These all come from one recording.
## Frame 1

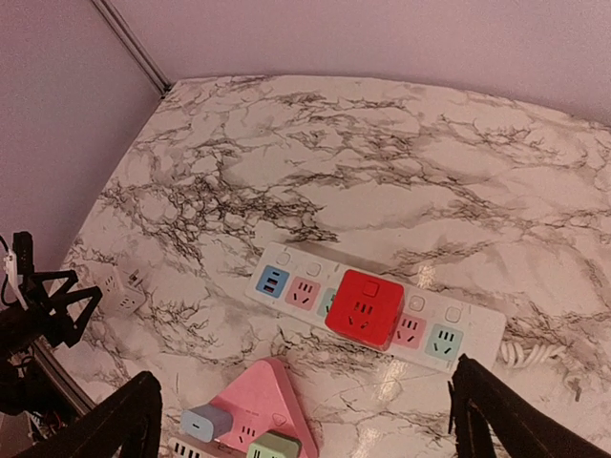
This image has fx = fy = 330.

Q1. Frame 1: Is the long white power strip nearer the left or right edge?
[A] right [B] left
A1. [A] right

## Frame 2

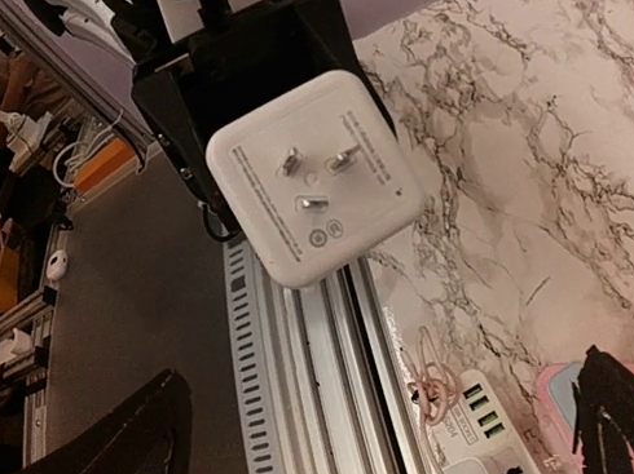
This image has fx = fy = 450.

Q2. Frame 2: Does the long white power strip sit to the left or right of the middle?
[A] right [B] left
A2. [A] right

